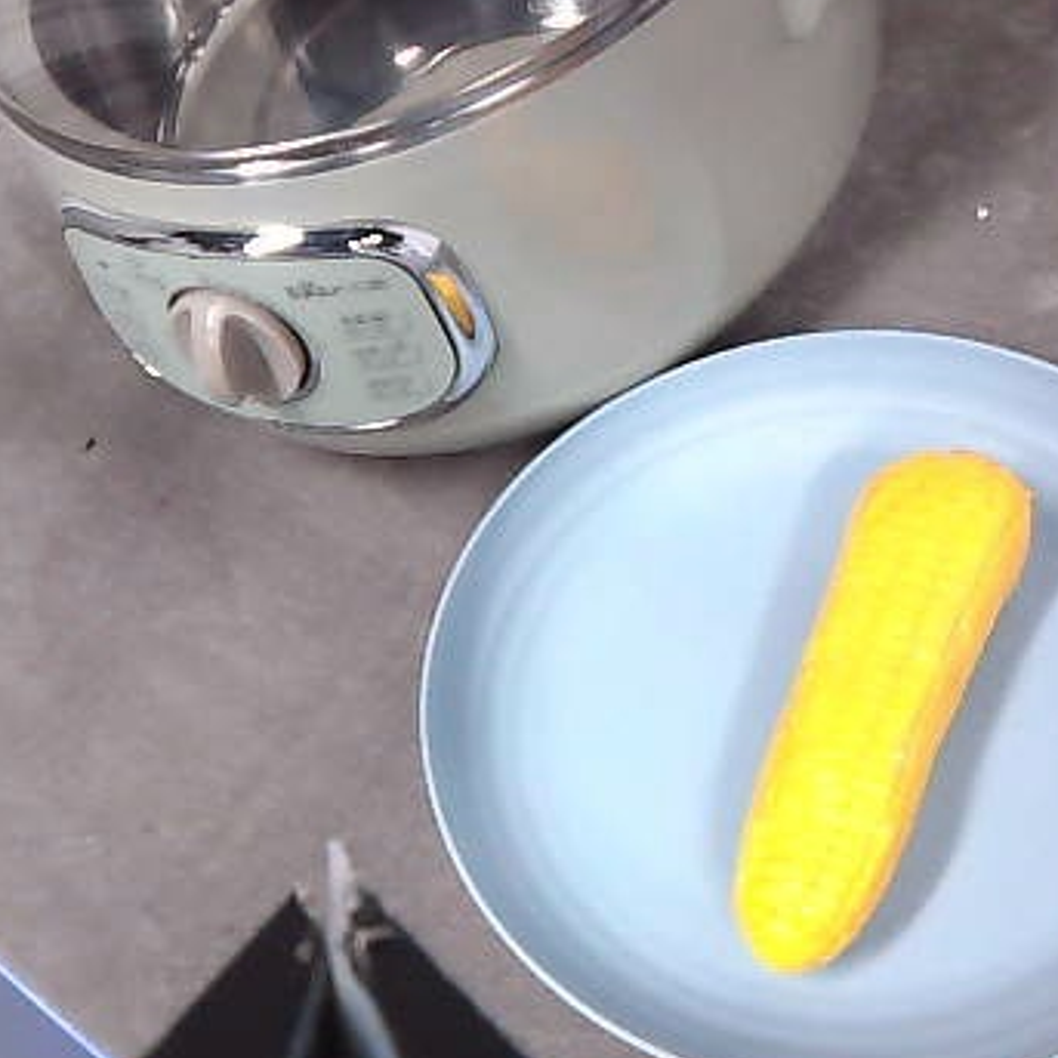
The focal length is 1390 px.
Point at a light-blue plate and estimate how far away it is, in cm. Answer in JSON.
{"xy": [627, 612], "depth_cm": 38.2}
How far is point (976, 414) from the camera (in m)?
0.36
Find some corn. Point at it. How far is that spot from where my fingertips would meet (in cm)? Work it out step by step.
Where the fingertips would meet: pixel (332, 924), depth ≈ 13.4 cm
Corn: pixel (936, 544), depth ≈ 32.4 cm
Ahead = object depth - fingertip depth = 32.4 - 13.4 = 19.0 cm
Right of the fingertips ≈ 14.0 cm
Down from the fingertips ≈ -5.2 cm
Total distance = sqrt(ahead^2 + right^2 + down^2) = sqrt(19.0^2 + 14.0^2 + (-5.2)^2) = 24.2 cm
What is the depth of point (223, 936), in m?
0.38
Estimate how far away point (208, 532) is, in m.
0.45
